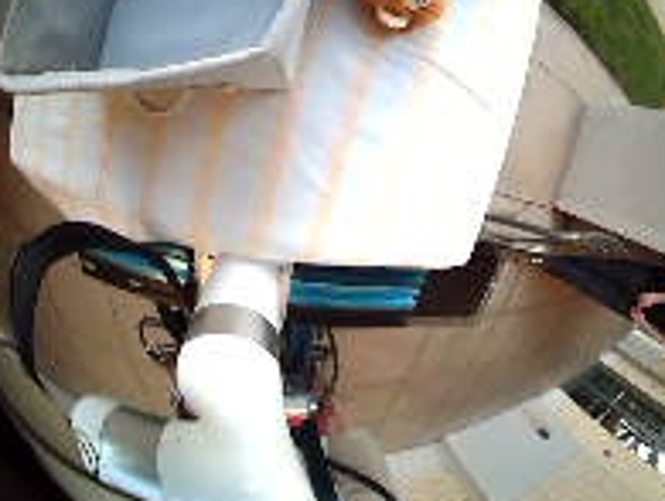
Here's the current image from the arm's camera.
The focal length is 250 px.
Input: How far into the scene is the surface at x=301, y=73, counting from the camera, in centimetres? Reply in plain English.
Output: Relative to the camera, the surface at x=301, y=73 sits at a depth of 21 centimetres.
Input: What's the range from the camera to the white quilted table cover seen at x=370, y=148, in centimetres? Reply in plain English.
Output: The depth of the white quilted table cover seen at x=370, y=148 is 26 centimetres.
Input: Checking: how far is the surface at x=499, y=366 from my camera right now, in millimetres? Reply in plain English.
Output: The distance from the camera to the surface at x=499, y=366 is 2061 millimetres.
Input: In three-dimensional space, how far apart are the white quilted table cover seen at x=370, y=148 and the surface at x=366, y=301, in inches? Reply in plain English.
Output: The direct distance between the white quilted table cover seen at x=370, y=148 and the surface at x=366, y=301 works out to 11 inches.
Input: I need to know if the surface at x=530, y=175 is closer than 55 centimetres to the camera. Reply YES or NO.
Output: NO
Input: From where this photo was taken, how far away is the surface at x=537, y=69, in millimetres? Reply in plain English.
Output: From the viewpoint of this photo, the surface at x=537, y=69 is 821 millimetres away.
